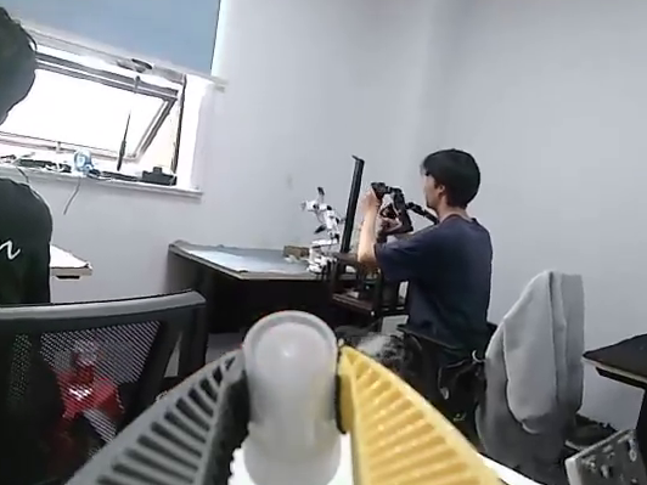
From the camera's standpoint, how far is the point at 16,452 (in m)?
0.584

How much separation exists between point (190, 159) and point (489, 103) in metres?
1.565

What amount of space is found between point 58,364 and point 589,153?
8.212ft

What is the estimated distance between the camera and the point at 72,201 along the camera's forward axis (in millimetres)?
2074

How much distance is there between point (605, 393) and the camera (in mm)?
2429

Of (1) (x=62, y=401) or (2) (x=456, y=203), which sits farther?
(2) (x=456, y=203)

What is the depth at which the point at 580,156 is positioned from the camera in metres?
2.543

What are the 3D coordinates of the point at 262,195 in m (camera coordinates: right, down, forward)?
(-0.304, -0.235, 2.704)

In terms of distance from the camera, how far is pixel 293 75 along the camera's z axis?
2.758m

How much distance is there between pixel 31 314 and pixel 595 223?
2.489m

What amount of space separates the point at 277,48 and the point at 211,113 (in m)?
0.512

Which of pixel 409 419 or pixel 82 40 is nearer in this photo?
pixel 409 419

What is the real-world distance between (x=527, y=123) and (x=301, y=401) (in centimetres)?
286.7

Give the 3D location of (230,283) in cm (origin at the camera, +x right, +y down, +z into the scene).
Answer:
(-40.0, 17.8, 234.5)

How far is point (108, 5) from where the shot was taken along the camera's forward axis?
2.120 m

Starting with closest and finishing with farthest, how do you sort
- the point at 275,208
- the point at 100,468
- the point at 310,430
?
the point at 100,468 → the point at 310,430 → the point at 275,208

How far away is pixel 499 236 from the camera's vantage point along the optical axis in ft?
9.262

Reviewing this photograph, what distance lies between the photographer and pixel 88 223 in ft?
6.951

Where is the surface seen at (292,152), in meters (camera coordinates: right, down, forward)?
(-0.159, -0.462, 2.810)

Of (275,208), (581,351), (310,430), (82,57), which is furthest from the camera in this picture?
(275,208)

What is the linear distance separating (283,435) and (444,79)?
10.444 ft

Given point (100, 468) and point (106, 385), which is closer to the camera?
point (100, 468)

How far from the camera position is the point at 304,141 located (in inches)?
112.27
